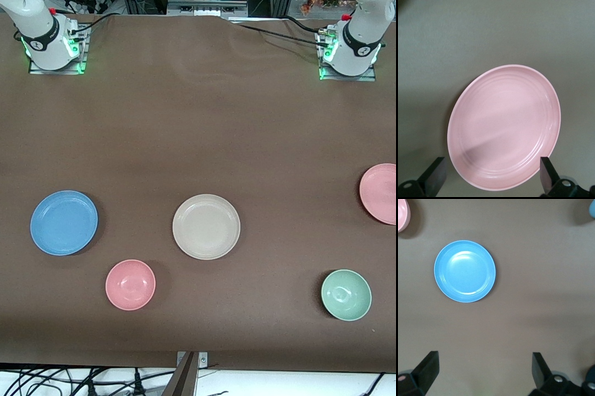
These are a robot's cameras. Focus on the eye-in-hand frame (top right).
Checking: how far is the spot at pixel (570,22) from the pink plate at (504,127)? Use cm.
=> Straight line: 23.7 centimetres.
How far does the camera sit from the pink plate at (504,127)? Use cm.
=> Looks like 26.0 centimetres.
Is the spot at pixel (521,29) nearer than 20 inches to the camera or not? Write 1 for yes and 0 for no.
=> 1
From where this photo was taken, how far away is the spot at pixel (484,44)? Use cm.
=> About 23.2 centimetres.
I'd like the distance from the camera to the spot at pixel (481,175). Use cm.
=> The depth is 24.3 centimetres.
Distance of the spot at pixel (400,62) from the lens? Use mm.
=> 192 millimetres, roughly.
